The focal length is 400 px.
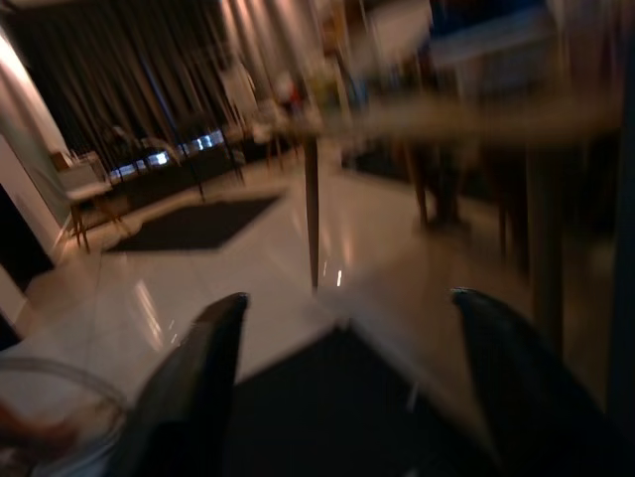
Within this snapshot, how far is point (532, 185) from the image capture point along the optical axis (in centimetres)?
61.0

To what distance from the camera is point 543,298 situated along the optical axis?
0.651m

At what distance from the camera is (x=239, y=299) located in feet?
0.433

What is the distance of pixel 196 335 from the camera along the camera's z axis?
82 mm

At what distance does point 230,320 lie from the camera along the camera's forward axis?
0.087 m

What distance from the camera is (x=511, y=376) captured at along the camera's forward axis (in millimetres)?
80
